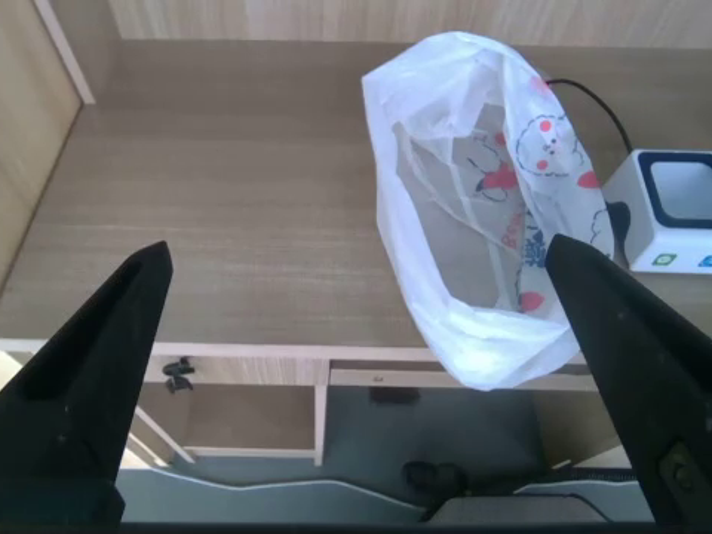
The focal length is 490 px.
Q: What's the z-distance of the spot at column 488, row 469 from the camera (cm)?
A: Approx. 110.8cm.
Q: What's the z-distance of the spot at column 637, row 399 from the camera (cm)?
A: Approx. 9.7cm.
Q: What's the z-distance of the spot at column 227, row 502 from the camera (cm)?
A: Approx. 101.3cm.
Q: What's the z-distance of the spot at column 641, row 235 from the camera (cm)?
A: Approx. 50.9cm.
